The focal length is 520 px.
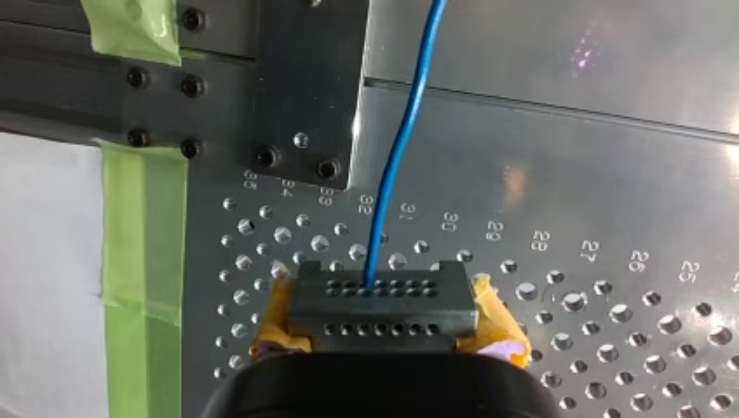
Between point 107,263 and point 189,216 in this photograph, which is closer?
point 189,216

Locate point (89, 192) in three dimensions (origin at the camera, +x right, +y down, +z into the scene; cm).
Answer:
(-15.3, -1.7, 28.6)

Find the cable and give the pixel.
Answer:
[396,157]

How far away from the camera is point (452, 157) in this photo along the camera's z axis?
23.0 centimetres

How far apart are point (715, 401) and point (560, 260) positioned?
92 mm

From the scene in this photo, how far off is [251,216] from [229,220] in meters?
0.01

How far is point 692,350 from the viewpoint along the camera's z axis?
0.745 ft

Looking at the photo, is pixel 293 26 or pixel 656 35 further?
pixel 293 26

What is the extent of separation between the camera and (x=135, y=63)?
0.842 feet

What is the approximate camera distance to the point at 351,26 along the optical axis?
0.724 ft

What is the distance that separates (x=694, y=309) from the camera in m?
0.22

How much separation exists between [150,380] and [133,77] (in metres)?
0.17

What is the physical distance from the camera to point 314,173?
243mm

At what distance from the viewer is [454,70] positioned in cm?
21.9

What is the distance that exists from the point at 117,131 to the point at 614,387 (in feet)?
0.90

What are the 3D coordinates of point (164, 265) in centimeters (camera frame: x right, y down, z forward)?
(-11.3, 2.3, 28.7)

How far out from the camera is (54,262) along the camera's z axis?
1.007 ft

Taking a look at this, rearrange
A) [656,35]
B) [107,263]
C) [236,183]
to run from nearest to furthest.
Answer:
[656,35]
[236,183]
[107,263]
